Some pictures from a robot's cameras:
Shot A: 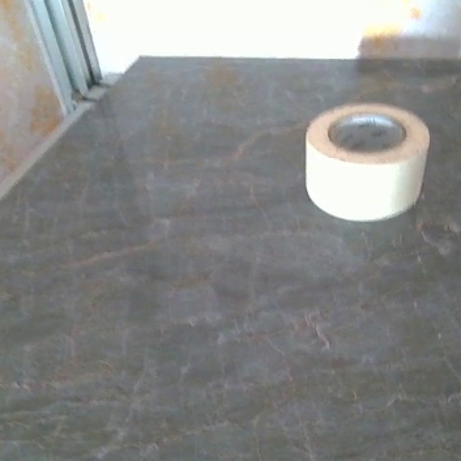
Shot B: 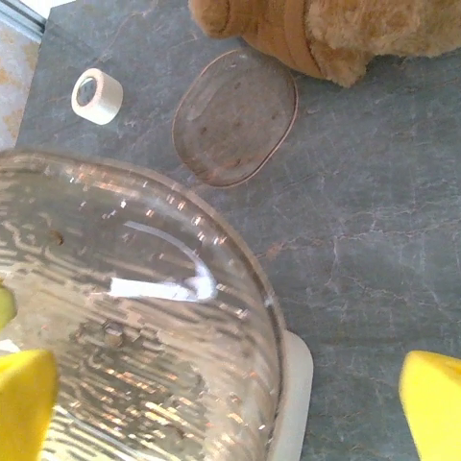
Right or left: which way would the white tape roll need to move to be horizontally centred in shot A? left
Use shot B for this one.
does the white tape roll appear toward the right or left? left
